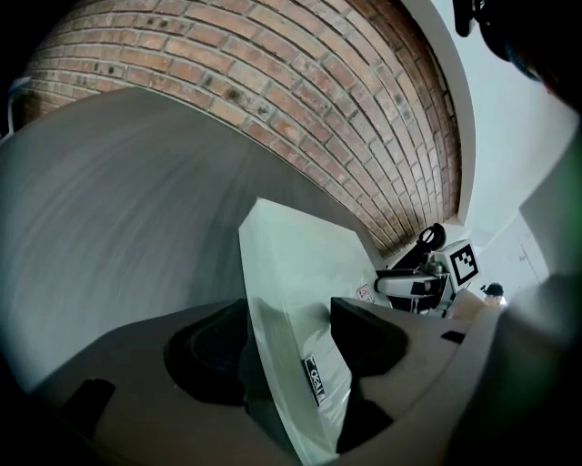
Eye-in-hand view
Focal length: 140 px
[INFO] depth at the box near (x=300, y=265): 10.6 centimetres
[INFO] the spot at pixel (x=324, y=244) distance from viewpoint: 13.3 centimetres
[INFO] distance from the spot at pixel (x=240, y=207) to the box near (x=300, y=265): 14.0 centimetres
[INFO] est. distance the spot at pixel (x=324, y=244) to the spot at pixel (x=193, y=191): 17.7 centimetres
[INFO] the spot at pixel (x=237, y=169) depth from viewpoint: 24.5 centimetres
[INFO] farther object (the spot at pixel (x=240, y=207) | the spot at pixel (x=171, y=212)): the spot at pixel (x=240, y=207)
